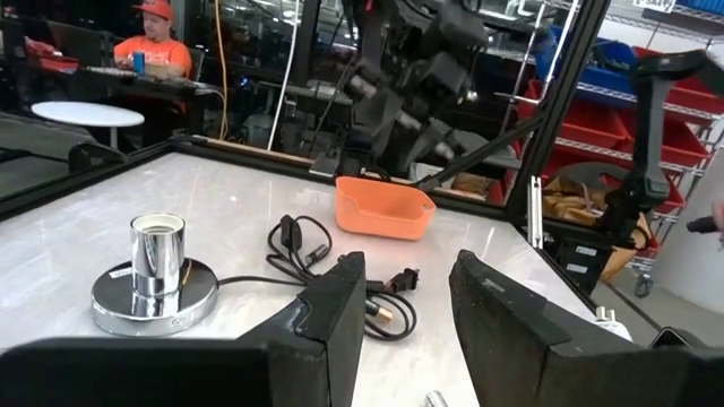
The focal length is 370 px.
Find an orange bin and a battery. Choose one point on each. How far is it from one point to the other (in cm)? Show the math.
Orange bin: pixel (373, 199), depth ≈ 64.8 cm
Battery: pixel (139, 57), depth ≈ 213.5 cm
Gap across the image ≈ 160.2 cm
Depth gap = 213.5 - 64.8 = 148.7 cm
Total distance = √(gap across the image² + depth gap²) = √(160.2² + 148.7²) = 218.6 cm
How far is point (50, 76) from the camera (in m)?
1.792
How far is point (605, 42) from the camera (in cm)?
213.0
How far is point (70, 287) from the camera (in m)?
0.322
